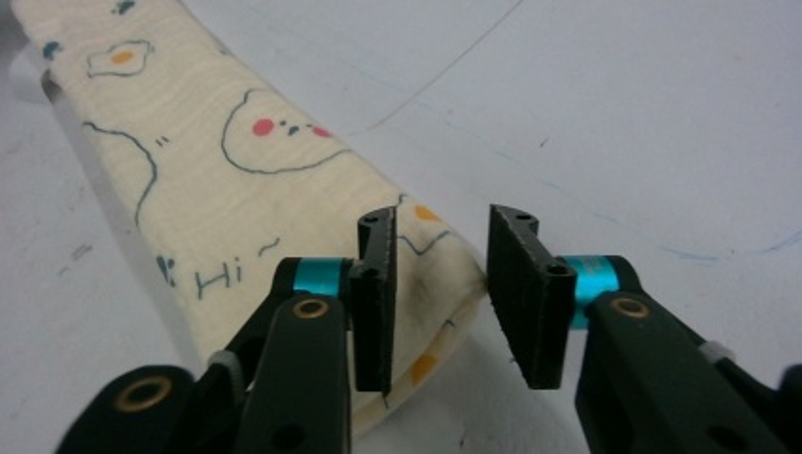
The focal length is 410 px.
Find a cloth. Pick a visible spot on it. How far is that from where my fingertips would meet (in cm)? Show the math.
Where the fingertips would meet: pixel (433, 250), depth ≈ 11.2 cm
Cloth: pixel (246, 190), depth ≈ 13.5 cm
Ahead = object depth - fingertip depth = 13.5 - 11.2 = 2.3 cm
Right of the fingertips ≈ -5.9 cm
Down from the fingertips ≈ -1.9 cm
Straight-line distance = √(ahead² + right² + down²) = √(2.3² + (-5.9)² + (-1.9)²) = 6.6 cm
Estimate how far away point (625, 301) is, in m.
0.069
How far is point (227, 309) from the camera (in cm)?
11.0
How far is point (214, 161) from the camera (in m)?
0.144
